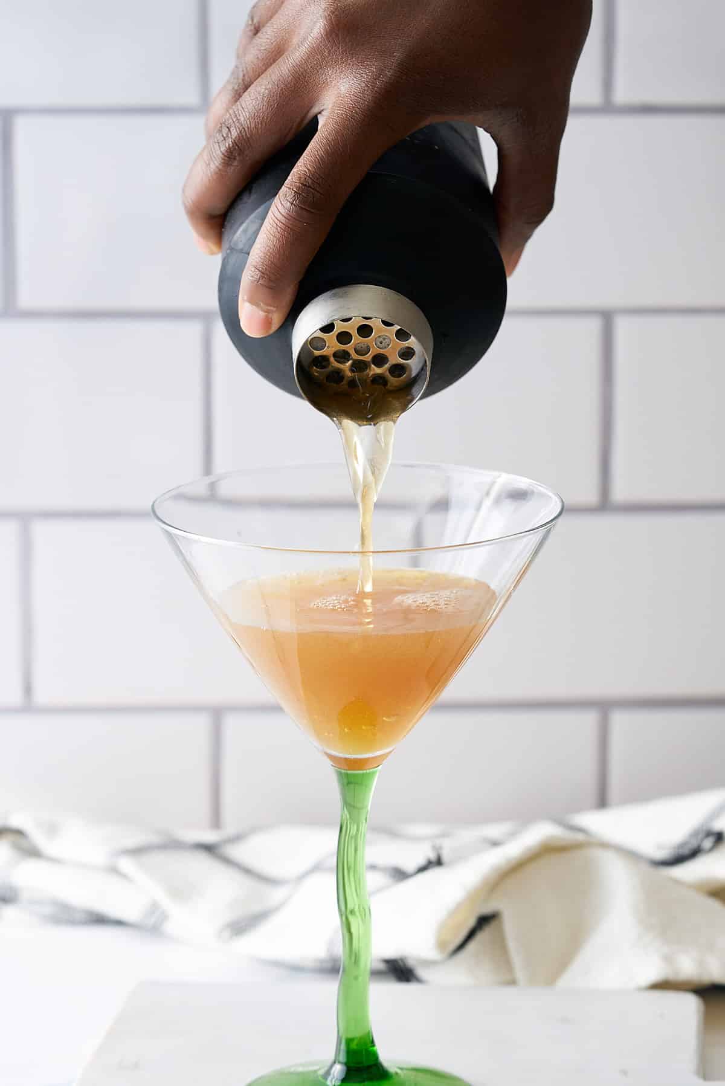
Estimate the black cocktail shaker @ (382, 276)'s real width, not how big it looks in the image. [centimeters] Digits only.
8.4
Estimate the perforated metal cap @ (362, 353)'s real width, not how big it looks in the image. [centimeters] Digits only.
4.0
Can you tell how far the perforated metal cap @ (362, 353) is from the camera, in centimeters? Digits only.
51.8
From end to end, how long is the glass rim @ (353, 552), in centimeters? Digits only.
12.3
